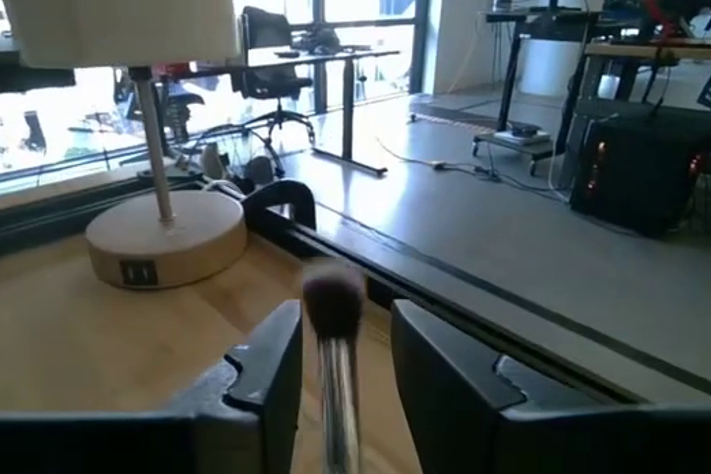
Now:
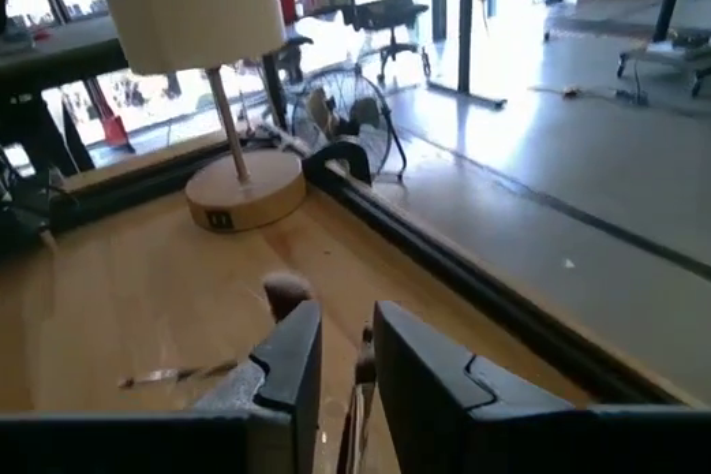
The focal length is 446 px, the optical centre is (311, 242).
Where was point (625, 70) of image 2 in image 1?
[479, 150]
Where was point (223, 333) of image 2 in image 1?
hidden
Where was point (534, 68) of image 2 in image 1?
[404, 144]
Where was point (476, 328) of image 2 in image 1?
hidden
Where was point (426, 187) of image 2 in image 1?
hidden
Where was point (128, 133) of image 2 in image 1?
out of view
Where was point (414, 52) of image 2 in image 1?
[298, 121]
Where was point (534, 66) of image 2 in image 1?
[404, 141]
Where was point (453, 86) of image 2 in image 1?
[337, 153]
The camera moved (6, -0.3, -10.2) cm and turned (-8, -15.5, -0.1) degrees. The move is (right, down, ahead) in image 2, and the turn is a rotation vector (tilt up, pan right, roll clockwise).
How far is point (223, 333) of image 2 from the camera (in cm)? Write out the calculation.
Same point in image 1: hidden, so can't triangulate
Depth by eye ≈ 35.8 cm
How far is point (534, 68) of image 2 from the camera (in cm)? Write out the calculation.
Same point in image 1: (404, 144)
Lens distortion: small
Corrected for the turn = (404, 144) rotated by (8, 15.5, 0.1) degrees = (549, 62)
Shift in x = 549 - 534 = 15 px
Pixels from centre = 549 - 311 = 238 px
Depth = (focal length × move right - pixels from centre × move ahead) / shift = (446 × 6 - 238 × (-10.2)) / 15 = (2676 - (-2427.6)) / 15 = 5103.6 / 15 = 340.2 cm
